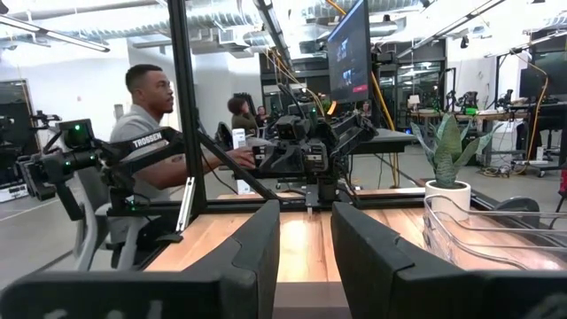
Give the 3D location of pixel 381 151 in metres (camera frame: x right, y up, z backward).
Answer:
(0.383, 0.041, -1.102)

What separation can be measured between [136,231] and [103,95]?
5116mm

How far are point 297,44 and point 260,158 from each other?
4.891 meters

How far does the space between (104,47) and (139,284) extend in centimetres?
599.8

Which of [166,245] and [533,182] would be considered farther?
[533,182]

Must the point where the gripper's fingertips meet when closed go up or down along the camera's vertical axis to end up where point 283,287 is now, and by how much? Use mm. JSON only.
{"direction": "down", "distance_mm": 91}

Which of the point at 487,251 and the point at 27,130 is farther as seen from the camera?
the point at 27,130

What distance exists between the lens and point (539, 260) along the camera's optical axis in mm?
476

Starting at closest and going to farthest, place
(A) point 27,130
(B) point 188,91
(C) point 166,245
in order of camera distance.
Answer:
(C) point 166,245, (B) point 188,91, (A) point 27,130

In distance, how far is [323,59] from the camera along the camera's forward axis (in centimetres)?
524.5

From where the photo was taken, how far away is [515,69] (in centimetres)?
425.7

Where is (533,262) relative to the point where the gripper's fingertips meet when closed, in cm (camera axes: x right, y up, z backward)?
(40.7, -14.8, -36.3)

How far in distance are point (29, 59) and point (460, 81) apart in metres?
7.179

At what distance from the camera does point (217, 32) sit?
5.155 m

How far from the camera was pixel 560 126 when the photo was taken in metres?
3.650

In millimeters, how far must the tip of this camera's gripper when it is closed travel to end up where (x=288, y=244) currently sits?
503

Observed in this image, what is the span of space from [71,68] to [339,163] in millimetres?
5654

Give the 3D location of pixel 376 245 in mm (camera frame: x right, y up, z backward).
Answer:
(23, -20, -70)

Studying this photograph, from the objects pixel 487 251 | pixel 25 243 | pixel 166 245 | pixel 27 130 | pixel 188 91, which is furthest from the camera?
pixel 27 130

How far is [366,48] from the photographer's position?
1.036m

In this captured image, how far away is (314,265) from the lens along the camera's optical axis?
1.656ft

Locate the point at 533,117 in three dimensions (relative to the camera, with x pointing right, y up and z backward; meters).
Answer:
(3.287, 0.579, -3.711)

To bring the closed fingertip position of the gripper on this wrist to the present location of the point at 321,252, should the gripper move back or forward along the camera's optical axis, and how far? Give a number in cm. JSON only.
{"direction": "forward", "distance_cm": 44.0}

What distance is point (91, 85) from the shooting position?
4904 mm

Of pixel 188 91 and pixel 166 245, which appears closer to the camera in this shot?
pixel 166 245

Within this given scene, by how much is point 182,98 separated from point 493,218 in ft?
2.616

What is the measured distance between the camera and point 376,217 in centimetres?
69.8
